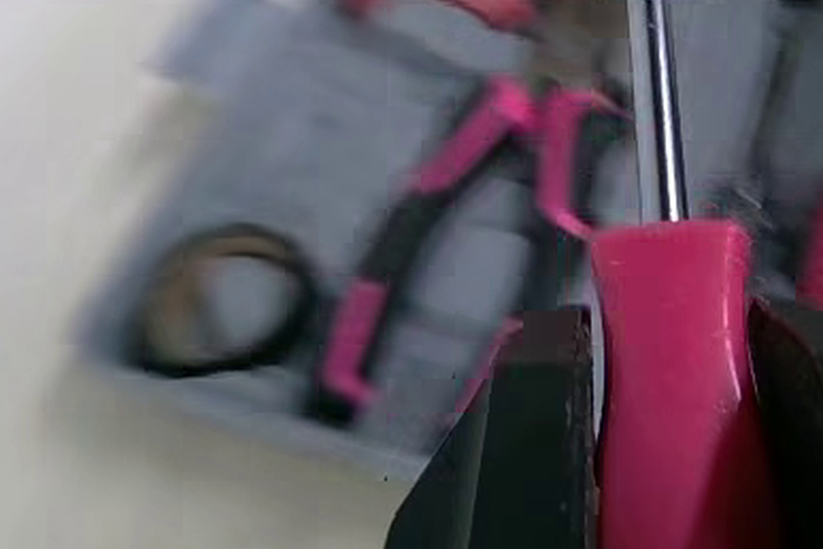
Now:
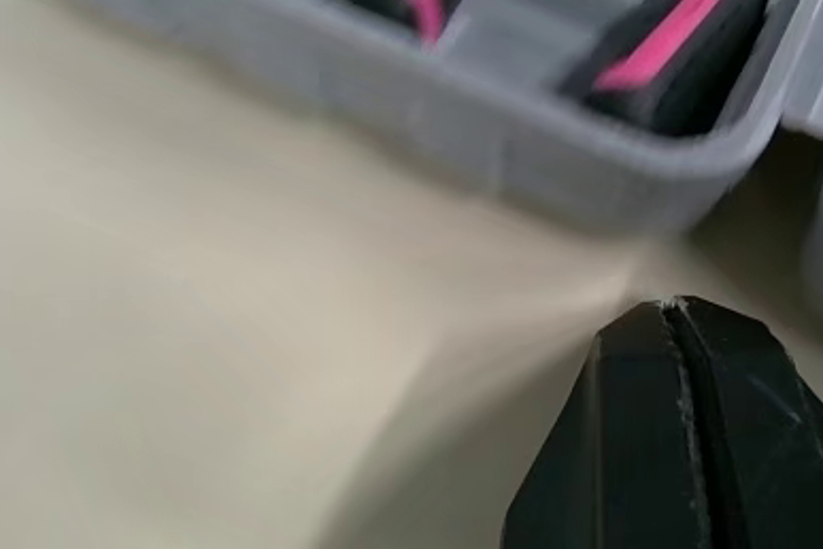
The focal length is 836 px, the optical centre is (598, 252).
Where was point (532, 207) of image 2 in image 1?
hidden
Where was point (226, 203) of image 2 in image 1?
[277, 528]
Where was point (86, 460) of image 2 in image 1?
out of view
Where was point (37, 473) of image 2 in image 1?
out of view
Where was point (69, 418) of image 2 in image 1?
out of view
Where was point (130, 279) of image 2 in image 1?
out of view
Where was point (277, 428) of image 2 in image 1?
out of view
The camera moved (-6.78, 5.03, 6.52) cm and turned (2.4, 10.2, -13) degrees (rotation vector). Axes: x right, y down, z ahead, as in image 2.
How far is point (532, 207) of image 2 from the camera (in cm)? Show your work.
Same point in image 1: hidden, so can't triangulate
Depth by eye ~ 9.9 cm
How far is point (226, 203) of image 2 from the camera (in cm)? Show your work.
Same point in image 1: (277, 528)
Lens distortion: small
Without the rotation = (277, 528) rotated by (-2.4, -10.2, 13) degrees = (20, 490)
Parallax in y = 490 - 203 = 287 px
Pixels from centre = 490 - 252 = 238 px
Depth = (focal length * move down - pixels from centre * move ahead) / parallax = (836 * 5.03 - 238 * 6.52) / 287 = (4205.08 - 1551.76) / 287 = 2653.32 / 287 = 9.2 cm
